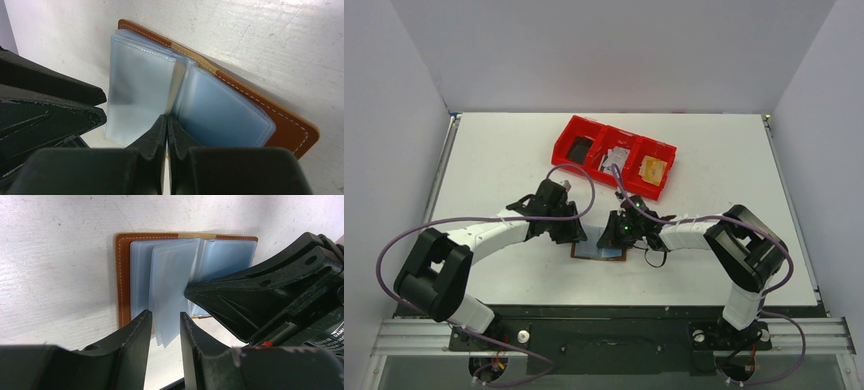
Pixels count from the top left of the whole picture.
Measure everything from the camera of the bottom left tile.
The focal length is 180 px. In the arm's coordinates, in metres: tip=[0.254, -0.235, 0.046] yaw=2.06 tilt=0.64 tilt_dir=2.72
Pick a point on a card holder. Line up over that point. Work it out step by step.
Card holder: pixel (123, 276)
Spot straight below the gripper: (157, 306)
Gap right in the picture ~ -0.021 m
Gap up in the picture ~ 0.026 m
Picture right, in the arm's axes = (cos(yaw), sin(yaw)) = (cos(2.06), sin(2.06)) = (-0.470, 0.883)
Picture up, in the arm's axes = (-sin(yaw), cos(yaw)) = (-0.883, -0.470)
Move = gap right * picture right + gap up * picture up = -0.021 * (-0.470, 0.883) + 0.026 * (-0.883, -0.470) = (-0.013, -0.031) m
Target = tip + move = (0.254, -0.235) + (-0.013, -0.031) = (0.241, -0.266) m
Distance to move = sqrt((-0.013)**2 + (-0.031)**2) = 0.034 m
Lined up before the move (within 0.02 m)? 0.034 >= 0.02, so no
